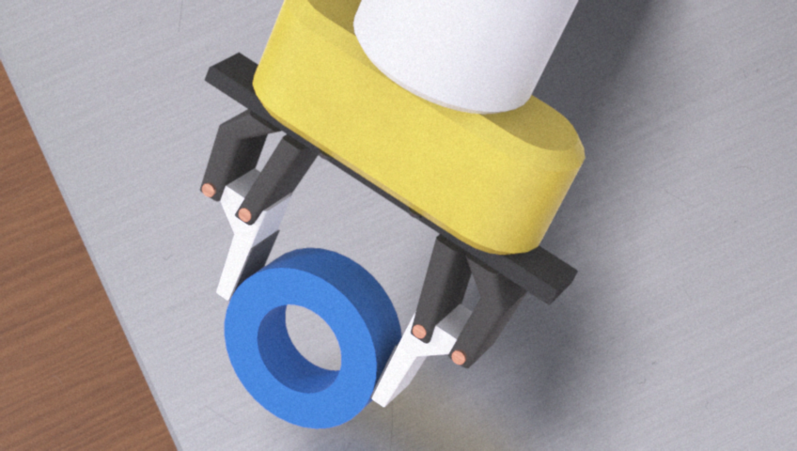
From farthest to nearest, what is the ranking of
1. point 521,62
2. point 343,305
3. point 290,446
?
point 290,446, point 343,305, point 521,62

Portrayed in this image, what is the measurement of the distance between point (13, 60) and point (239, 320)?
0.840 feet

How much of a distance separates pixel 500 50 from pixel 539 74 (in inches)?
0.99

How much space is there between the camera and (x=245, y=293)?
60.7cm

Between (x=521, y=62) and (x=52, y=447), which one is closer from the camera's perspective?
(x=521, y=62)

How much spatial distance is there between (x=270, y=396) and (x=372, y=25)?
5.82 inches

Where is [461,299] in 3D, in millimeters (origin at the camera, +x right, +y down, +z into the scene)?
(21, 24, 592)

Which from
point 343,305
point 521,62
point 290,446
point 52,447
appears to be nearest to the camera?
point 521,62

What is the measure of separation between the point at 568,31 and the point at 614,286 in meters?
0.12

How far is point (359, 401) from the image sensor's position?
0.60 meters

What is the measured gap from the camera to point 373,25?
0.53 metres

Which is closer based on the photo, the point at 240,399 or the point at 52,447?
the point at 240,399

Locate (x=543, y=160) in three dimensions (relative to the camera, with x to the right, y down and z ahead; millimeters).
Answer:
(43, -19, 535)

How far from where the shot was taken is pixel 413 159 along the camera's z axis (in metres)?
0.55

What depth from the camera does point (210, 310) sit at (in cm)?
77.2

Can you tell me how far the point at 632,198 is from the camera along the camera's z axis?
78.7 cm

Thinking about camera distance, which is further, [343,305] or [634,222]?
[634,222]

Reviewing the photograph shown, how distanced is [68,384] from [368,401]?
1021 millimetres

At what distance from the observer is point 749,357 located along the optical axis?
76.1cm

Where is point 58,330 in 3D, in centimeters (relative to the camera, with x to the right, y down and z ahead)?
(-29.7, 9.2, 159.9)

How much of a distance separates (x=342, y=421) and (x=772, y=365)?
0.760ft

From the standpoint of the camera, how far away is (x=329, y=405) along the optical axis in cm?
60.7

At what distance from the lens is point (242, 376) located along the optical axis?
0.62m
